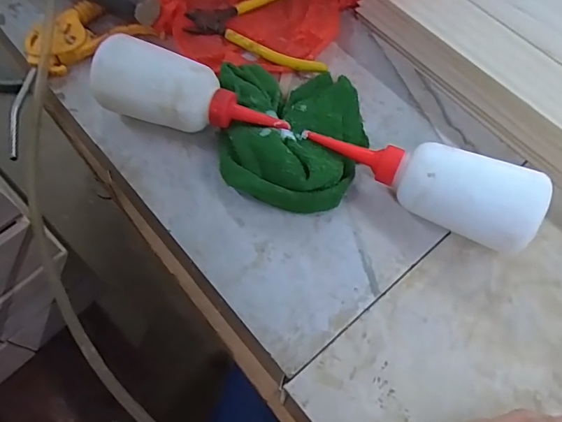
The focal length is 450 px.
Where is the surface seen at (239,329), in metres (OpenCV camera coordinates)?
(-0.030, 0.085, 0.319)

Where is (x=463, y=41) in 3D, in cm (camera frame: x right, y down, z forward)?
(15.3, -14.3, 37.5)

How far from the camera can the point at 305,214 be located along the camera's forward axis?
13.84 inches

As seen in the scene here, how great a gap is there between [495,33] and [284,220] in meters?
0.246

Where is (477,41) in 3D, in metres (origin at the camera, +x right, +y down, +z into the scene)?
(0.166, -0.143, 0.377)

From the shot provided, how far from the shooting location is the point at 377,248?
1.123 feet

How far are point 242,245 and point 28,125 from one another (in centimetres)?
22.5

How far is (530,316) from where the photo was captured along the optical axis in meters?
0.321

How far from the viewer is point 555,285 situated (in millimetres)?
332

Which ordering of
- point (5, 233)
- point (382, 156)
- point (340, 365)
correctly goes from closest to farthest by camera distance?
1. point (340, 365)
2. point (382, 156)
3. point (5, 233)

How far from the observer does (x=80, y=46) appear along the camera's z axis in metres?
0.418

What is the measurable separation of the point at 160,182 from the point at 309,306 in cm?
15.6

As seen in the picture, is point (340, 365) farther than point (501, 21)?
No

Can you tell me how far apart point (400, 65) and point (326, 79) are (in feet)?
0.278

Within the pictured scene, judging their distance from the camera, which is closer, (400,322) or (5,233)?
(400,322)

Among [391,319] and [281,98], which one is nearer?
[391,319]

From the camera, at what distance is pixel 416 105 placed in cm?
41.1

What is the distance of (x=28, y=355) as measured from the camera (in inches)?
19.86

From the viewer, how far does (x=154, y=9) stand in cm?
39.8

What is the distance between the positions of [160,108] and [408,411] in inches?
11.12

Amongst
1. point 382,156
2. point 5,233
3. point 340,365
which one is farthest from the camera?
point 5,233

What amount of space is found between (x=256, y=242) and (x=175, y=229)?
0.211ft

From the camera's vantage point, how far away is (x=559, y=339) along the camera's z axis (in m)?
0.313
